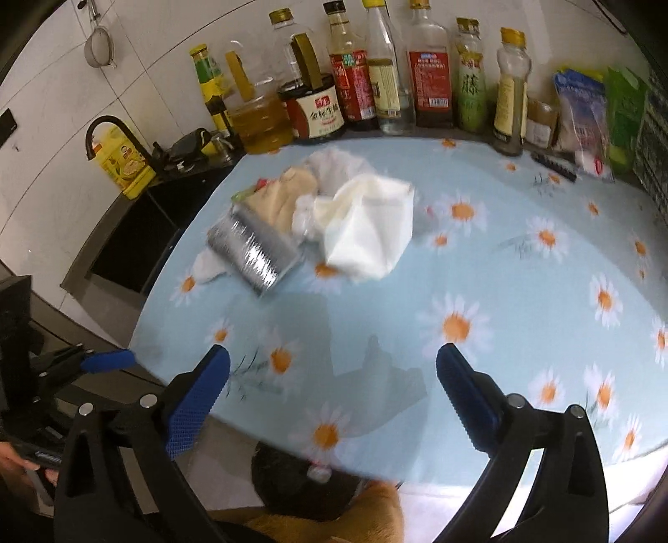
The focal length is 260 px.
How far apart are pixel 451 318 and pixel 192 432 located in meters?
0.193

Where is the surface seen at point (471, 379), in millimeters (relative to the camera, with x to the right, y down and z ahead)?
(51, 38, 78)

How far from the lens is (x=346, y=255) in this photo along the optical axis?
20.1 cm

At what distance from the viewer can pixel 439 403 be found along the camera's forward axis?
0.521 ft

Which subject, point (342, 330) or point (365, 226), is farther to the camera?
point (342, 330)

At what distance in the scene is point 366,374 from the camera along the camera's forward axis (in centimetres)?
18.7

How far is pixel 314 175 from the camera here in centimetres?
27.7

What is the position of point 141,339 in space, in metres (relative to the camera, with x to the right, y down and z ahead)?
(-0.253, 0.083, 0.265)

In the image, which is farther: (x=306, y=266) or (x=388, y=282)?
(x=306, y=266)

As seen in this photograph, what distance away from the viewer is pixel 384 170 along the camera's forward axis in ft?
1.038

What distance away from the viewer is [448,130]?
34.6cm

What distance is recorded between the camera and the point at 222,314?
25.3cm

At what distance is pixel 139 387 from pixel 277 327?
2.914 ft

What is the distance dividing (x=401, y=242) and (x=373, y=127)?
11.87 inches

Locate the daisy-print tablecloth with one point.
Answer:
(479, 292)

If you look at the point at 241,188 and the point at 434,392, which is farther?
the point at 241,188

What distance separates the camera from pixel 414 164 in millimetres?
310

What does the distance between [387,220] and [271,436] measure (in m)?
0.193
